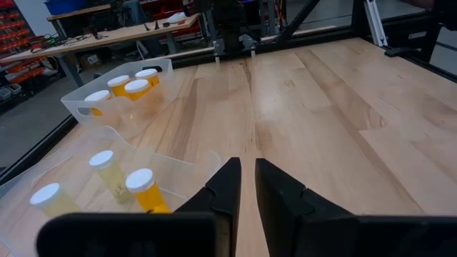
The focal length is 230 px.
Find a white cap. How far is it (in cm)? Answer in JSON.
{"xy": [140, 179], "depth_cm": 22.0}
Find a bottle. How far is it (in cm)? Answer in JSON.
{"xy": [103, 161], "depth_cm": 25.7}
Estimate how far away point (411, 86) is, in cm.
39.8
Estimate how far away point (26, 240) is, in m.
0.263
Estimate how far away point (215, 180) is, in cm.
8.0
